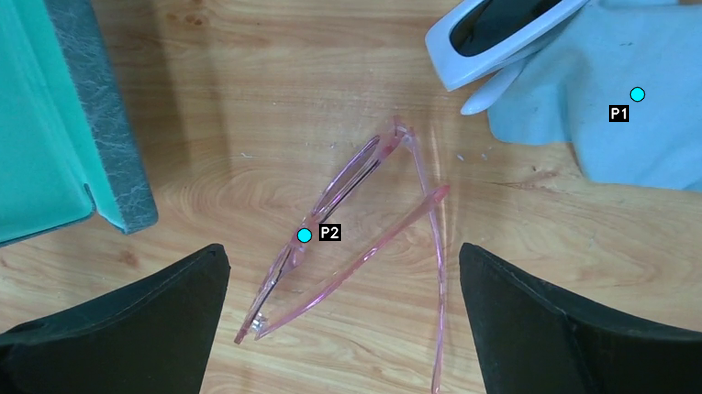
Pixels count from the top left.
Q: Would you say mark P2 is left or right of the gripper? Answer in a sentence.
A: The lateral correction needed for mark P2 is to the left.
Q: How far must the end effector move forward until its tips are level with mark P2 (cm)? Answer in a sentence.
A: In the pointing direction, the distance still to close between the jaws and mark P2 is 5.4 cm.
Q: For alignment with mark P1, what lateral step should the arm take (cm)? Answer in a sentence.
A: The lateral offset of mark P1 from the gripper fingertips is 11.8 cm to the right.
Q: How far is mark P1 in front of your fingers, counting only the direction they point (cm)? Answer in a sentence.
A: Along the tool axis, mark P1 sits beyond the tool tip by 4.8 cm.
